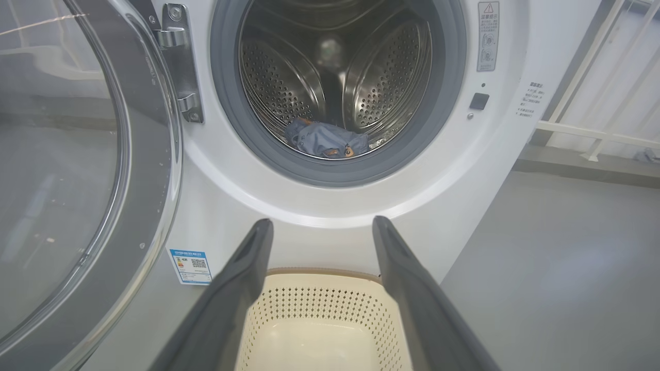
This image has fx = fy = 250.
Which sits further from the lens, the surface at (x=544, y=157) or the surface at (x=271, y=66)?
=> the surface at (x=544, y=157)
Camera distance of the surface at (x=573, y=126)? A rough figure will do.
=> 130 cm
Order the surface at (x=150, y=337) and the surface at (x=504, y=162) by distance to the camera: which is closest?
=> the surface at (x=504, y=162)
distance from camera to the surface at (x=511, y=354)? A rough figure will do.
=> 50 cm
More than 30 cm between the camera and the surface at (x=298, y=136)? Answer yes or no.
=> yes
